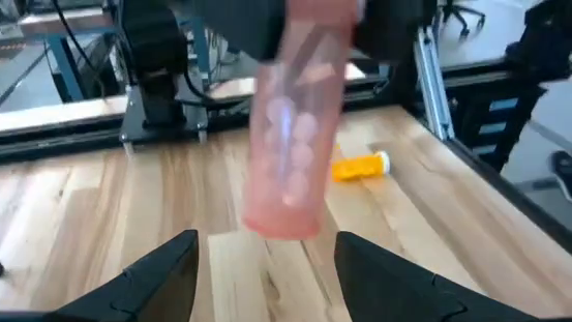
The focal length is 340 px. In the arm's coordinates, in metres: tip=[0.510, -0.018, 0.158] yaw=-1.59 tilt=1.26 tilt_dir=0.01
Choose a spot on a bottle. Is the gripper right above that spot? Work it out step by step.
Bottle: pixel (292, 135)
Where the gripper would land: (274, 247)
Gap right in the image ≈ 0.007 m
Gap up in the image ≈ 0.001 m
Image right, in the arm's axes = (cos(yaw), sin(yaw)) = (cos(-1.59), sin(-1.59)) = (-0.019, -1.000)
Image up, in the arm's axes = (-sin(yaw), cos(yaw)) = (1.000, -0.019)
Move = gap right · image right + gap up · image up = 0.007 · (-0.019, -1.000) + 0.001 · (1.000, -0.019) = (0.001, -0.007) m
Target = tip + move = (0.510, -0.018) + (0.001, -0.007) = (0.511, -0.025) m
Length of the move = √(0.001² + (-0.007)²) = 0.007 m
Lined up (within 0.02 m)? 0.007 < 0.02, so yes
